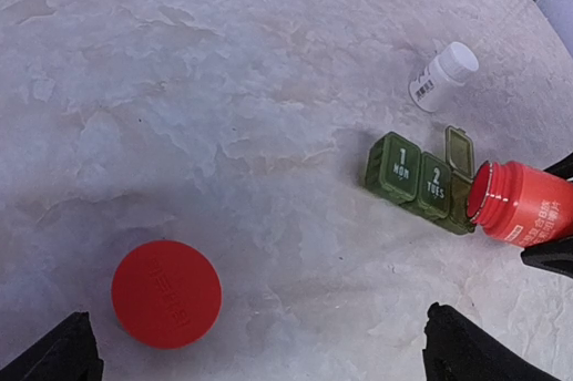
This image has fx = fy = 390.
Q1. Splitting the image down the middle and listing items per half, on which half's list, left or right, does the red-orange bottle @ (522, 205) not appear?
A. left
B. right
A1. A. left

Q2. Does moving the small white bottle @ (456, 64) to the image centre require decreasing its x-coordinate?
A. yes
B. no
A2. A. yes

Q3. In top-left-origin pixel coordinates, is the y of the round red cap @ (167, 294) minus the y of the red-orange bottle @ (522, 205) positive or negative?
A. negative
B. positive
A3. B. positive

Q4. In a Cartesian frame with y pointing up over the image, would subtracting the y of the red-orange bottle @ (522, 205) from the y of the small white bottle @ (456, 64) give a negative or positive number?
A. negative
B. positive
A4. B. positive

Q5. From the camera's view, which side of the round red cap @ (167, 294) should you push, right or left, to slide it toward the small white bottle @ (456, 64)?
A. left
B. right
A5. A. left

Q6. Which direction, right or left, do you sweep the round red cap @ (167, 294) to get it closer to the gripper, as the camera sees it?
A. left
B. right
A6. B. right

